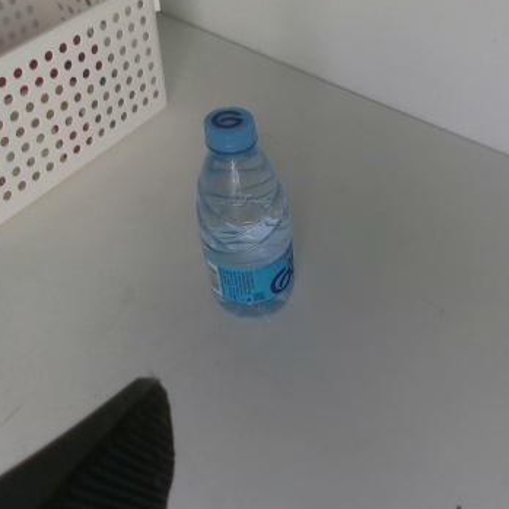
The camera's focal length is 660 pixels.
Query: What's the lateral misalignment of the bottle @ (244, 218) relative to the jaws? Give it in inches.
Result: left 2.8in
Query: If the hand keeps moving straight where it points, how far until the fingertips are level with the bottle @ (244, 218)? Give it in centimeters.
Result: about 32.1cm
